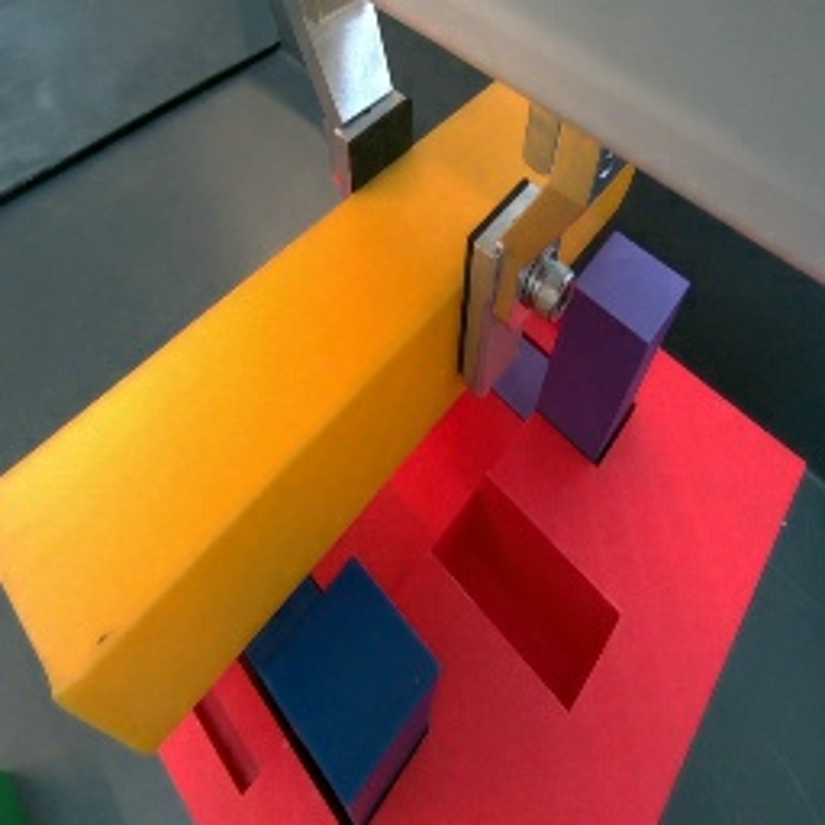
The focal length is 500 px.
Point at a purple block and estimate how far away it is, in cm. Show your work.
Location: (623, 307)
Edges: (561, 326), (645, 366)
Size in the image = √((645 - 561)² + (366 - 326)²) = 93 px
Actual size ≈ 3.1 cm
Distance = focal length × actual size / size in the image = 500 × 3.1 / 93 = 16.7 cm
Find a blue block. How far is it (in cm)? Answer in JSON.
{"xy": [352, 684], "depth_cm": 11.4}
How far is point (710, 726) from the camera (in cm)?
21.4
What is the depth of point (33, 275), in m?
0.319
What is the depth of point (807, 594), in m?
0.241
